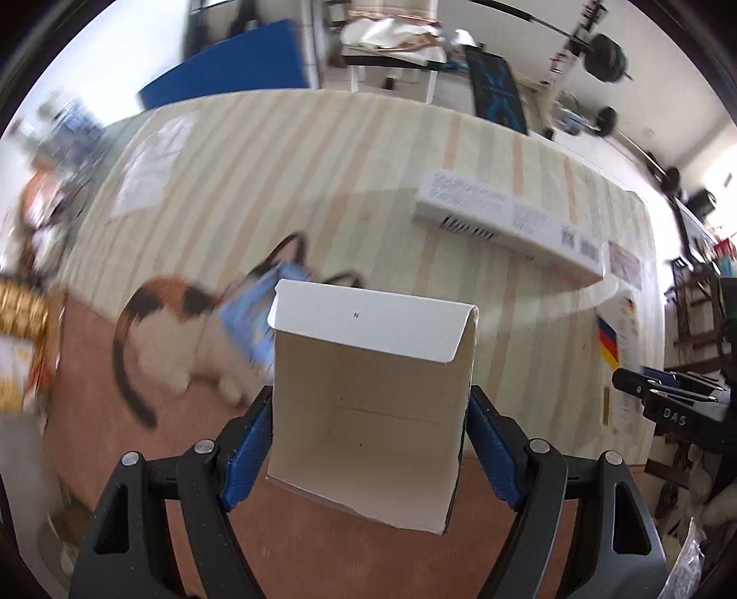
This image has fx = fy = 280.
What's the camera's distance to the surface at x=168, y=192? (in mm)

274

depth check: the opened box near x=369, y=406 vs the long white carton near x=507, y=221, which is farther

long white carton

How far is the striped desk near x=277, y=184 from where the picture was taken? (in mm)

273

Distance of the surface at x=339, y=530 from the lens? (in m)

0.203

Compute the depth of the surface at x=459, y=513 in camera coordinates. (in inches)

8.2

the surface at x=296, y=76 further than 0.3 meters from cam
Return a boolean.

True

